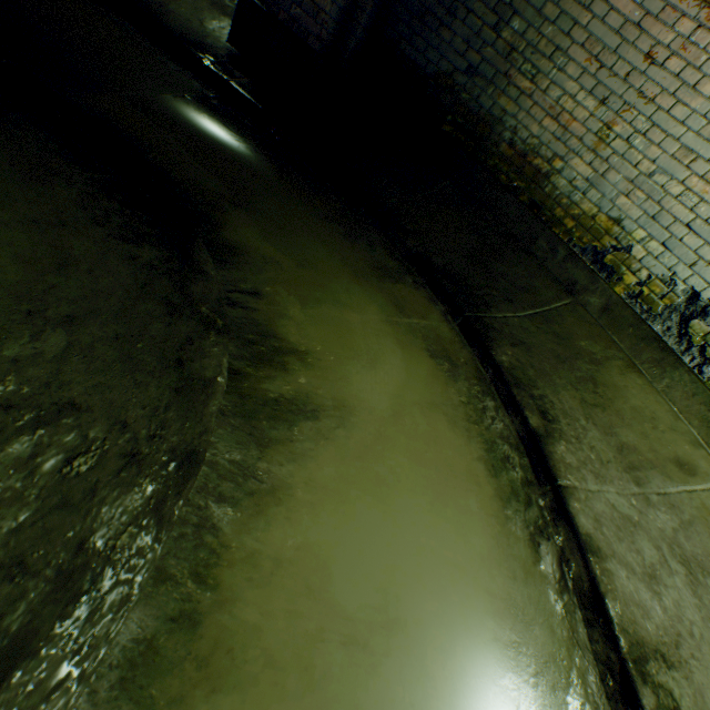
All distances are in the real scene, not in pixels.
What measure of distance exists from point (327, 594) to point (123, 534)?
1.87ft

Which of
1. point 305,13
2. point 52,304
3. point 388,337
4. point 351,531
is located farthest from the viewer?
point 305,13

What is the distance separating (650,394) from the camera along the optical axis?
2646mm

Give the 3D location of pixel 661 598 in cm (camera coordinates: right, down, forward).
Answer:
(140, 111, 162)

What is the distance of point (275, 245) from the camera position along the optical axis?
1958mm

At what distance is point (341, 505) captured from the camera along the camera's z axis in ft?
3.92

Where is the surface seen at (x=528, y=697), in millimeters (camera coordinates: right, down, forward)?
(557, 1098, 1139)

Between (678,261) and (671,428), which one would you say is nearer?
(671,428)

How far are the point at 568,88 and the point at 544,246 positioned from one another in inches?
52.9

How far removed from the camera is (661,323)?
2889 mm

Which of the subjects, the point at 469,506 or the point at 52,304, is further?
the point at 469,506

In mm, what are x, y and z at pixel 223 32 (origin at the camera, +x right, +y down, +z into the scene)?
(-1209, -2963, 3264)

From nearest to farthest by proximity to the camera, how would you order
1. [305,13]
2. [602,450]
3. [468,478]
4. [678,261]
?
[468,478]
[602,450]
[678,261]
[305,13]

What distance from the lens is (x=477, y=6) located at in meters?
3.18

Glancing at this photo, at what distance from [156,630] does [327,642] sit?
16.6 inches

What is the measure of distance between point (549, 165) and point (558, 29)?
1046mm

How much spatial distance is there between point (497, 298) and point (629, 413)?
4.09 ft

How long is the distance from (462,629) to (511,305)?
2472 mm

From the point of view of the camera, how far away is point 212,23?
325 cm

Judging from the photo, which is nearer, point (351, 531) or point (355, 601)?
point (355, 601)

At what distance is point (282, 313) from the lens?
1639mm

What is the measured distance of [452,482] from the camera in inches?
61.5

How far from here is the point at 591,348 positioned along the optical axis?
2895 millimetres
